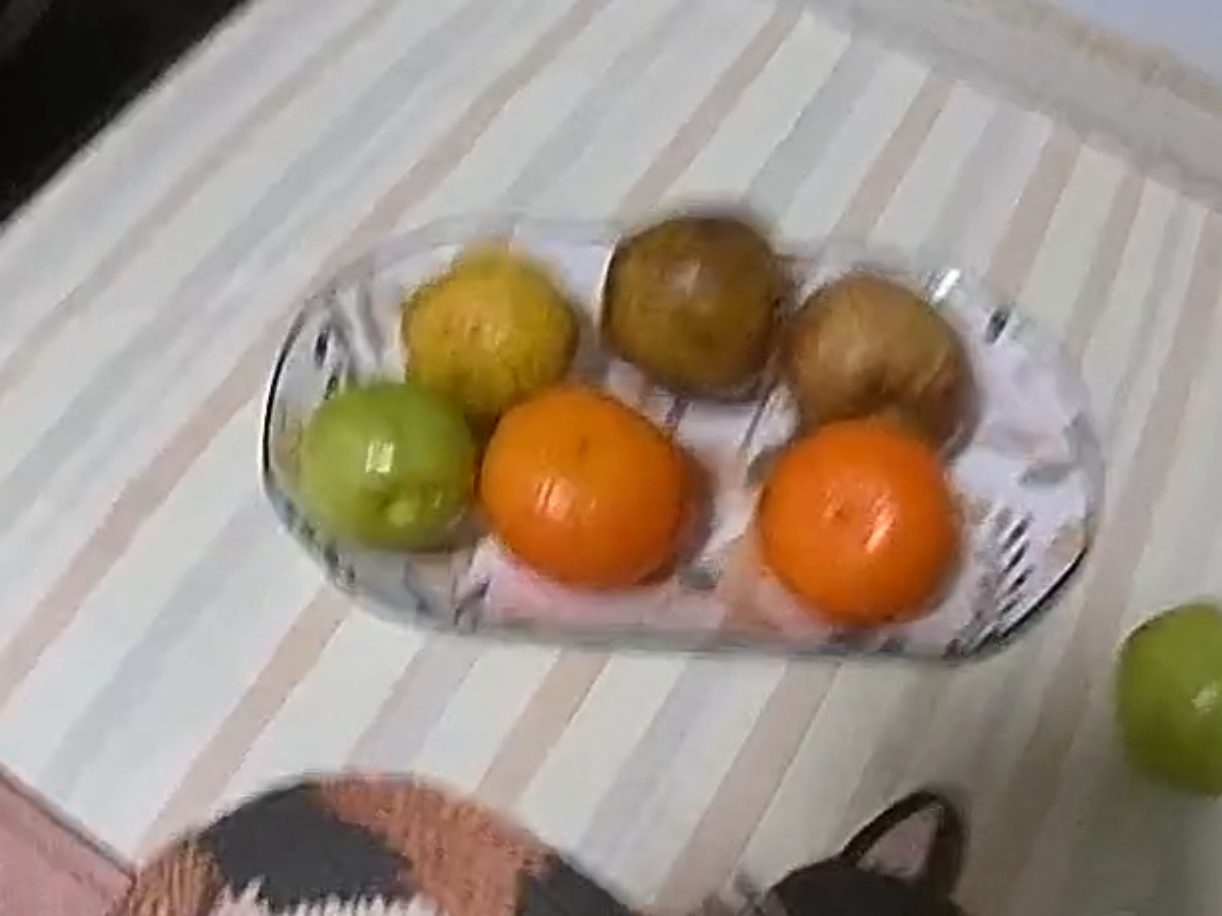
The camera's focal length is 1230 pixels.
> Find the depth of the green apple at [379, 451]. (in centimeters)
The camera is 35.5 centimeters from the green apple at [379, 451].
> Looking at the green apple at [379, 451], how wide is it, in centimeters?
About 5.5 centimeters across.
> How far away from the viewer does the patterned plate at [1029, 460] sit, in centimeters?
40.3 centimeters or so.
